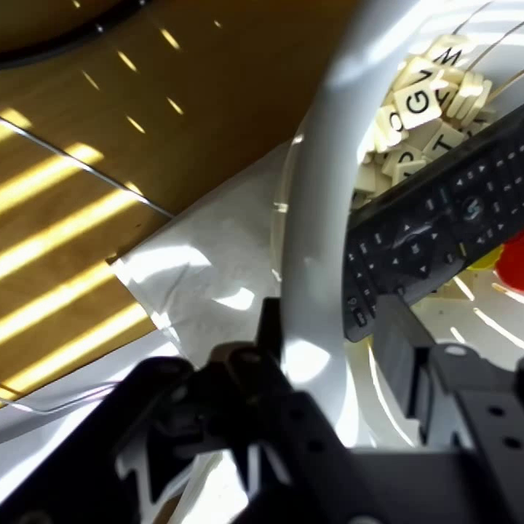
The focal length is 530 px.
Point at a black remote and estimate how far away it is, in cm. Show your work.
Pixel: (461, 204)
Edge pixels: (424, 167), (483, 256)
Span in the image = √((483 − 424)² + (256 − 167)²) = 107 px
Actual span ≈ 5.4 cm
Distance from the camera = focal length × actual span / span in the image = 530 × 5.4 / 107 = 26.7 cm
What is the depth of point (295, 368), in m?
0.142
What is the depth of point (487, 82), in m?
0.268
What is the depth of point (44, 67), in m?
0.247
